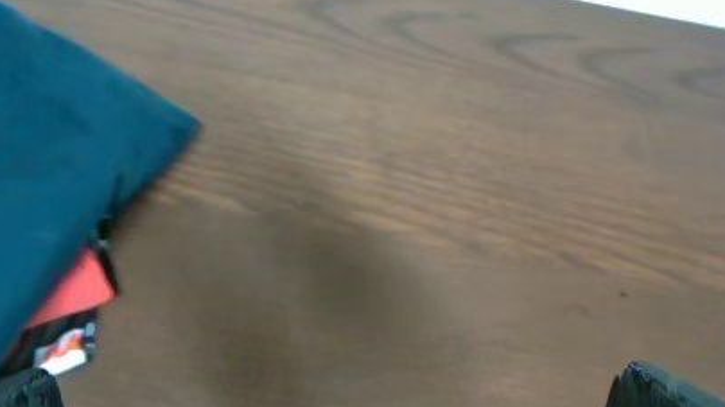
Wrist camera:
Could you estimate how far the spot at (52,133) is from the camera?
Roughly 0.347 meters from the viewpoint.

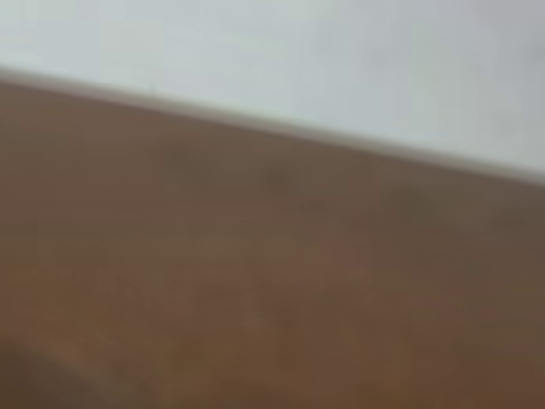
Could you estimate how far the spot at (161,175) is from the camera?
Roughly 0.488 meters from the viewpoint.

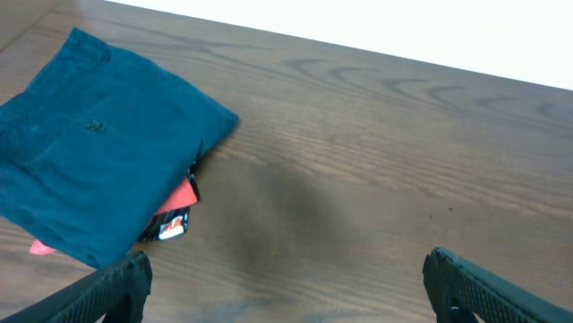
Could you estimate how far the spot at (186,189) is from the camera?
Roughly 0.373 meters from the viewpoint.

